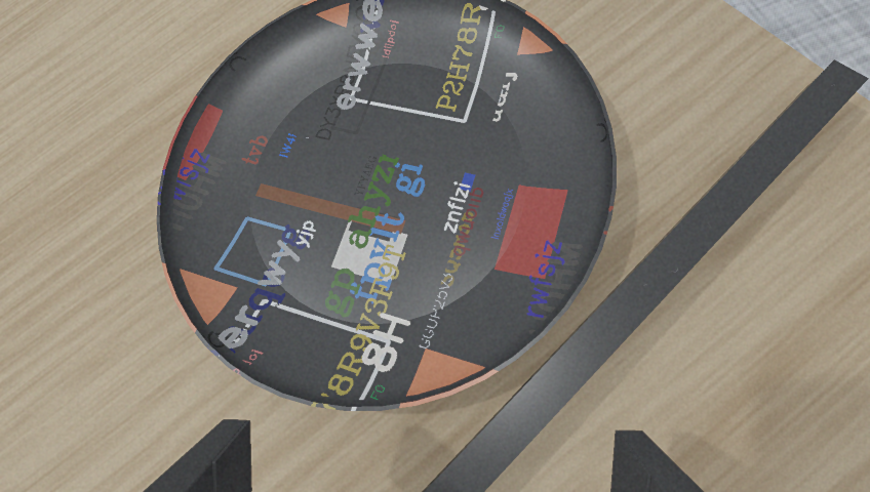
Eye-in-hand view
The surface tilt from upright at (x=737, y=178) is 90 degrees.
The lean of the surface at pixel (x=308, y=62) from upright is 70 degrees.
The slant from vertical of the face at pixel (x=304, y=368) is 62 degrees.
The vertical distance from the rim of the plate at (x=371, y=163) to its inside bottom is 15 millimetres.
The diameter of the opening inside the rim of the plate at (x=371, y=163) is 156 millimetres.
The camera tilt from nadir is 19 degrees.
